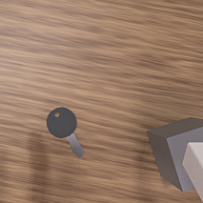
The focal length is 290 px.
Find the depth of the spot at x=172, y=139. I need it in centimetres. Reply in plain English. The distance between the lens and the spot at x=172, y=139 is 19.6 cm.
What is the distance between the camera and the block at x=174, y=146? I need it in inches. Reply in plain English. The depth of the block at x=174, y=146 is 7.7 in.
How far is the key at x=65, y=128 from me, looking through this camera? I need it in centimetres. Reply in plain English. Along the camera's viewing axis, the key at x=65, y=128 is 21.4 cm out.
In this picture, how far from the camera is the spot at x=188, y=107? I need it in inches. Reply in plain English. From the lens, the spot at x=188, y=107 is about 9.3 in away.
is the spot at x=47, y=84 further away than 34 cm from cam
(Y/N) N
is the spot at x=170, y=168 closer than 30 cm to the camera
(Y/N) Y
